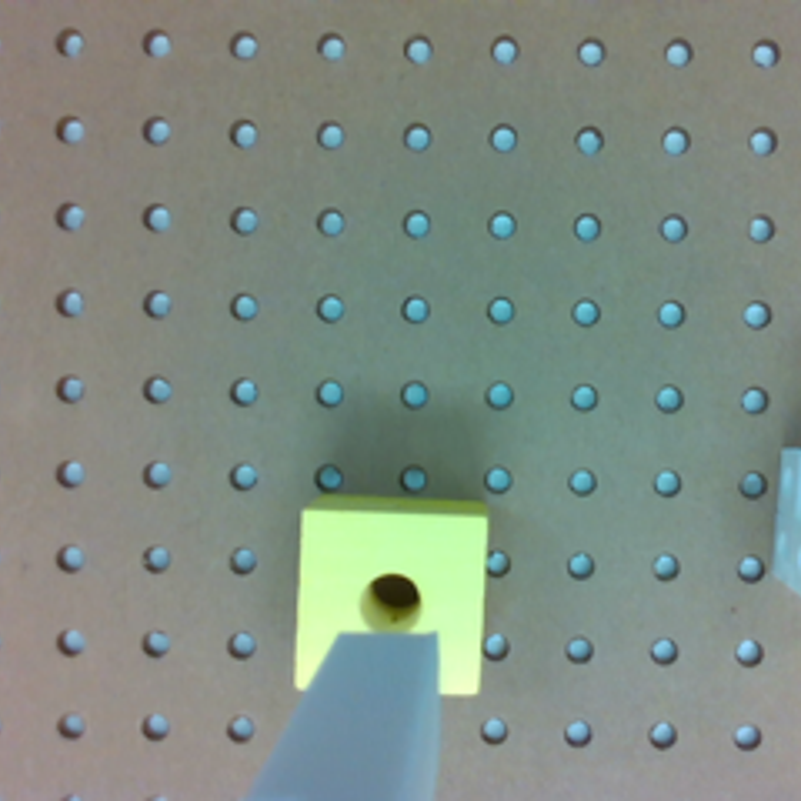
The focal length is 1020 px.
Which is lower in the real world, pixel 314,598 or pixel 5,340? pixel 5,340
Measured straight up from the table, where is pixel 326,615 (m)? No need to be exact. 0.03 m
